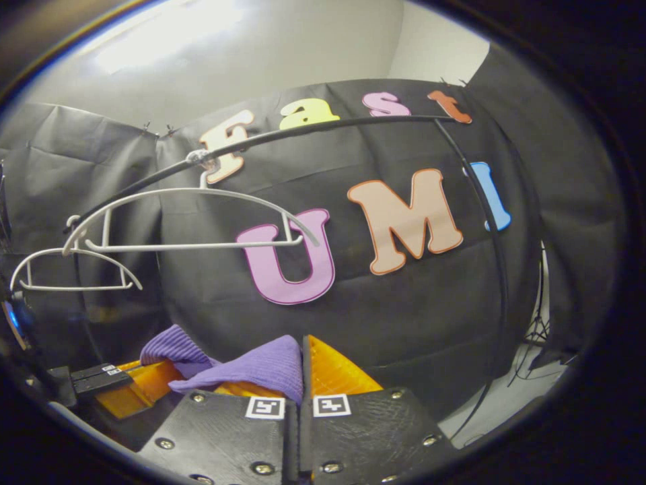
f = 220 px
Guess how far the rail located at column 301, row 131 is from the lens. Spell it out. Answer: Three hundred six millimetres.
So how far away from us is the point at column 289, row 301 in this picture? Spell it out. Answer: Six hundred three millimetres.
Tell me the distance between the camera and the purple garment located at column 264, row 368. Spell it out. Answer: Eighty-nine millimetres.
